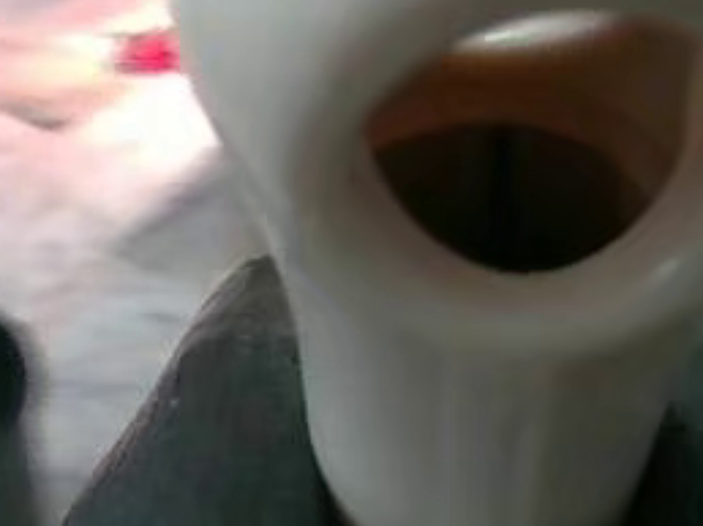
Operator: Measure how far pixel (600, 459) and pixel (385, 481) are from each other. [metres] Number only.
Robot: 0.012
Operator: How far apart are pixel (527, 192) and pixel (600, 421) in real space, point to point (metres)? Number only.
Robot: 0.014
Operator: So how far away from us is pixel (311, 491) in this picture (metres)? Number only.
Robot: 0.064
